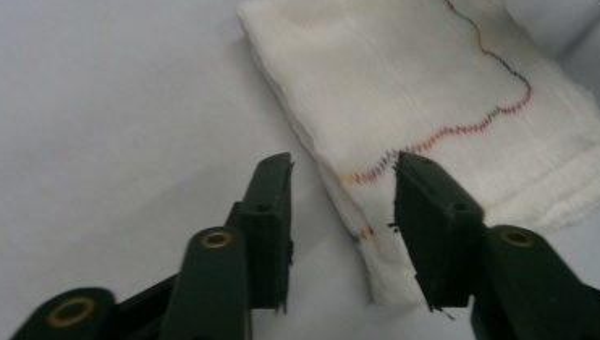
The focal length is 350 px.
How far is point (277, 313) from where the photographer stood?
0.116 meters

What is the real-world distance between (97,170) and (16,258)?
3.5 centimetres

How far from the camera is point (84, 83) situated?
14.1 cm

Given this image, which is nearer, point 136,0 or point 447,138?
point 447,138

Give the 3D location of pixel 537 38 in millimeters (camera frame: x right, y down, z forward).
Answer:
(140, -78, 200)

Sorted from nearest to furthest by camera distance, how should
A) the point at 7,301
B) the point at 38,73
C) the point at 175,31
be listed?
the point at 7,301, the point at 38,73, the point at 175,31

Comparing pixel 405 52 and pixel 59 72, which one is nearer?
pixel 59 72

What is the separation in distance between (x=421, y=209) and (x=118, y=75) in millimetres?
130

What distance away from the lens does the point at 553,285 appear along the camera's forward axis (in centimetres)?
5.7

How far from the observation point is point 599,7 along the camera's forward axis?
224 millimetres

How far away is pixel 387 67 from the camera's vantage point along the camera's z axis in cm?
15.8

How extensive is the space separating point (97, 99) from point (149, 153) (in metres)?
0.032

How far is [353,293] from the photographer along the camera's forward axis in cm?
12.2

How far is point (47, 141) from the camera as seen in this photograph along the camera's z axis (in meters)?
0.128

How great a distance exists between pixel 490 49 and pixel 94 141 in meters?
0.182

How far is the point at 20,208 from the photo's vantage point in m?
0.118

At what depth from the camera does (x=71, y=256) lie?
11.4cm

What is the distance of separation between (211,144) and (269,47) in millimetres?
52

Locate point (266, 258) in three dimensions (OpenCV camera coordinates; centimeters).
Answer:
(-0.7, 1.8, 7.3)

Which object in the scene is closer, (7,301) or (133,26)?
(7,301)

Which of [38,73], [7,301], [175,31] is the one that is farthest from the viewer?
[175,31]

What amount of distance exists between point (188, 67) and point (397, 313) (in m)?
0.129

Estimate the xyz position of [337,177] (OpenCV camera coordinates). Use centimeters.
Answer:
(1.4, 0.3, 13.5)
